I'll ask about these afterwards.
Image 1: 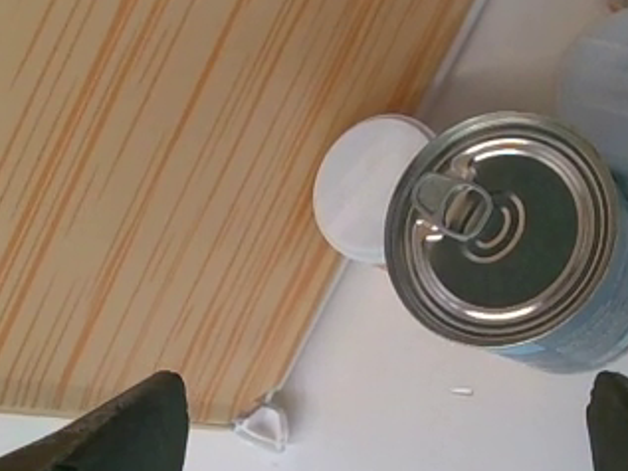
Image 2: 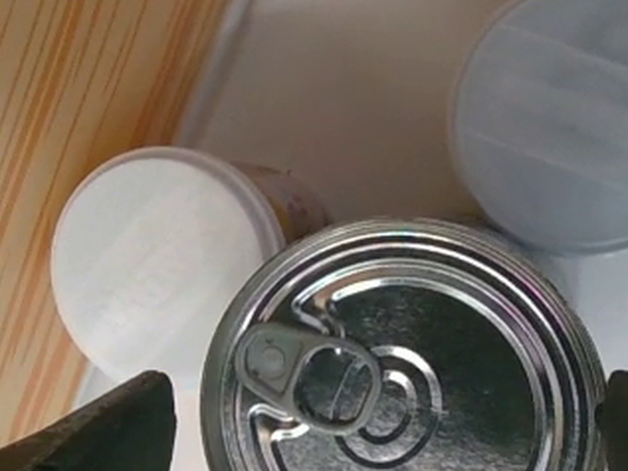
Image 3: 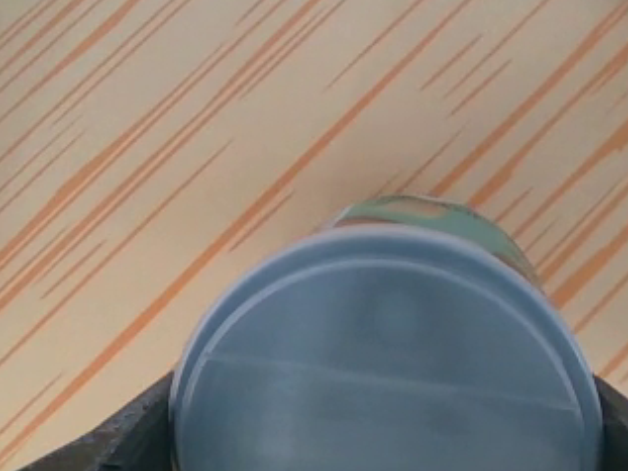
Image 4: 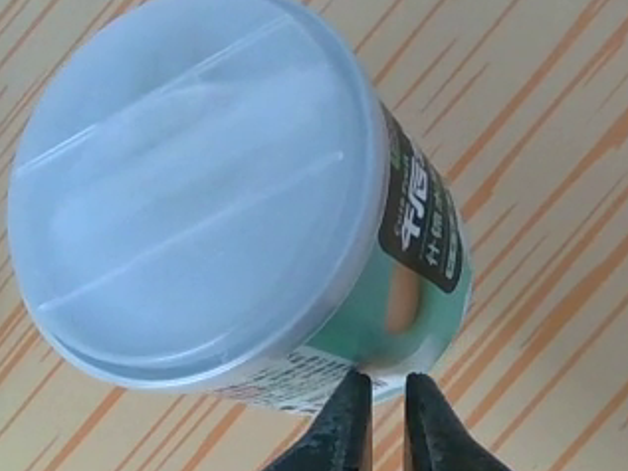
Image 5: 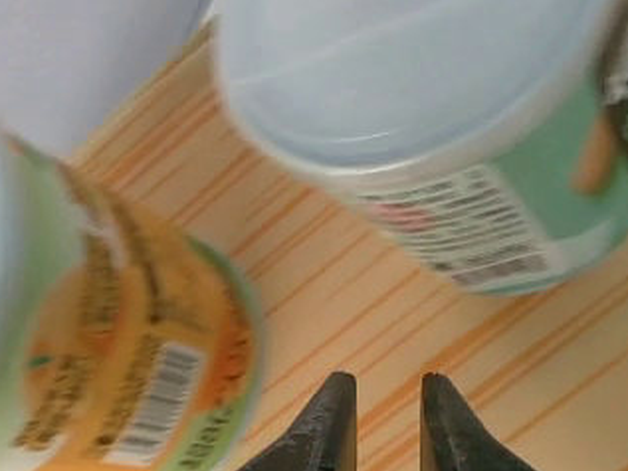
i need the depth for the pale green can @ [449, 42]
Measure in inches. It's roughly 4.3 inches from the lens.
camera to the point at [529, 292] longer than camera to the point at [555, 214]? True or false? True
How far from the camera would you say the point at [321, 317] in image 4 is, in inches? 4.3 inches.
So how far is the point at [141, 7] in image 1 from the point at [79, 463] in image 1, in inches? Around 8.0 inches.
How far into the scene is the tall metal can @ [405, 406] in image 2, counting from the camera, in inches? Its depth is about 6.3 inches.
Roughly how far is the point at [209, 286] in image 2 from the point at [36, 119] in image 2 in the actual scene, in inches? Roughly 2.4 inches in a straight line.
